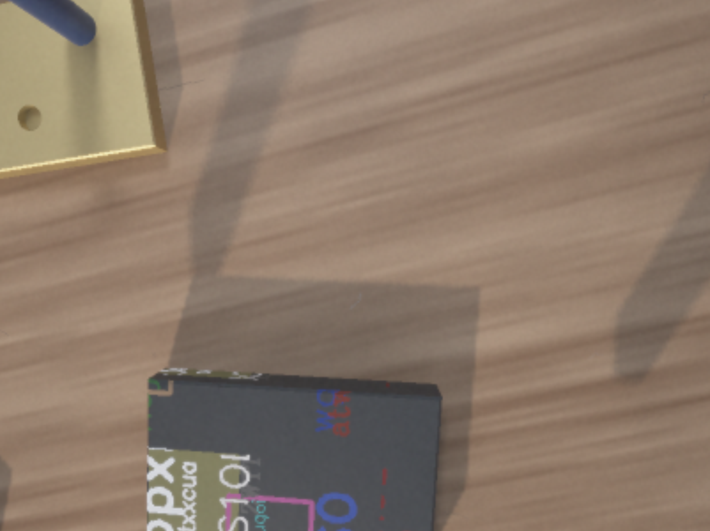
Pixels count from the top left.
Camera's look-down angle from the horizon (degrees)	87
